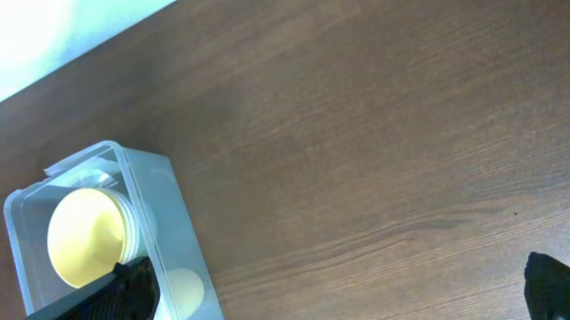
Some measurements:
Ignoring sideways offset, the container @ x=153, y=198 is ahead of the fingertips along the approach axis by 29.0 cm.
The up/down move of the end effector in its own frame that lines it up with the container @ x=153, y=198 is 16.7 cm down.
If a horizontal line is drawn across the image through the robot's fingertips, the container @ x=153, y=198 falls above it.
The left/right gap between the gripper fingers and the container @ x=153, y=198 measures 21.3 cm left.
